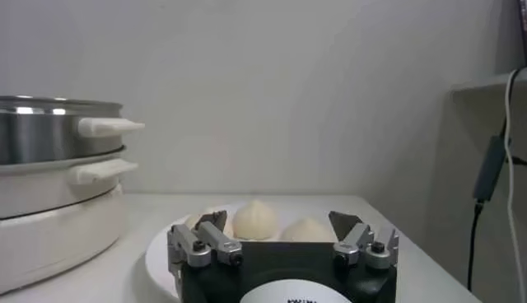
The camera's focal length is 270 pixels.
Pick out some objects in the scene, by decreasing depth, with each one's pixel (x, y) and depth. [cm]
1. white steamed bun: [255, 220], 43.3 cm
2. white plate: [156, 258], 33.7 cm

